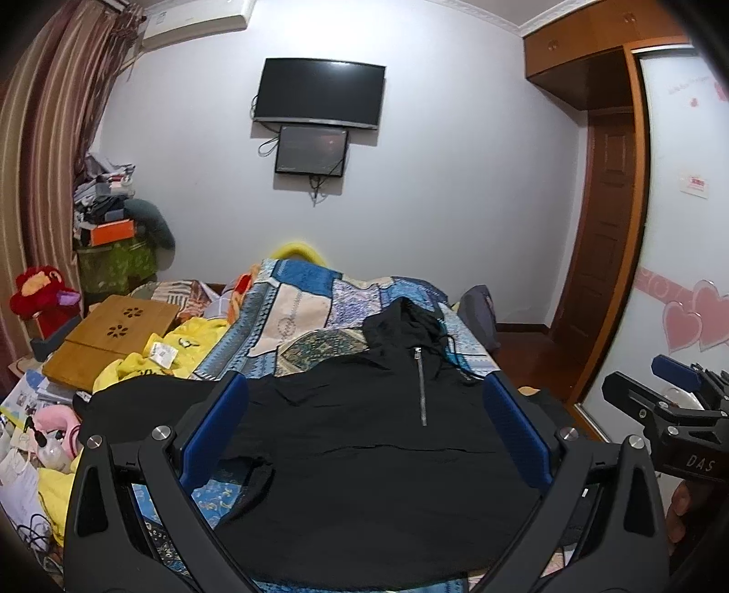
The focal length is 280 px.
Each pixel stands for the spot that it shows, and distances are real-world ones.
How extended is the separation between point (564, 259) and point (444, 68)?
1721 mm

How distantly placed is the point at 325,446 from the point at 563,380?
1.80m

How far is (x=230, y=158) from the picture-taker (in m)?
1.36

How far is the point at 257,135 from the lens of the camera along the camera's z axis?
1330 millimetres

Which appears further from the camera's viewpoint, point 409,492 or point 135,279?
point 135,279

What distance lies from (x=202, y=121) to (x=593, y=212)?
2762mm

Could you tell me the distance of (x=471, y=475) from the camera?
11.95 inches

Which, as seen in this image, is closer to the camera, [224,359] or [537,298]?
[224,359]

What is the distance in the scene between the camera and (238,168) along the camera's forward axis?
1386 millimetres

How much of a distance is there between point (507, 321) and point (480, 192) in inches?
41.48

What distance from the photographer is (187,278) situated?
61.70 inches

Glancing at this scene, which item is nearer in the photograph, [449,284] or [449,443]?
[449,443]

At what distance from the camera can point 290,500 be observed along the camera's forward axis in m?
0.26

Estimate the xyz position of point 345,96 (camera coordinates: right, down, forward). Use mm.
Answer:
(-110, -1094, 1259)

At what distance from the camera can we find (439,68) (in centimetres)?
127.4

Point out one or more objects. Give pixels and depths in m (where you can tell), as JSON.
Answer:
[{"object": "yellow cloth", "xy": [191, 342], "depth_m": 0.581}, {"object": "small red-lettered label", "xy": [695, 184]}, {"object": "smaller screen", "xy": [312, 150], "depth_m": 1.356}, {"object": "bed", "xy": [300, 310], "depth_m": 0.777}]

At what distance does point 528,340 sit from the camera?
196.6 centimetres

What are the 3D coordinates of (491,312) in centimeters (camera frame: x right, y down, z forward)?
(83.6, 10.8, 172.0)
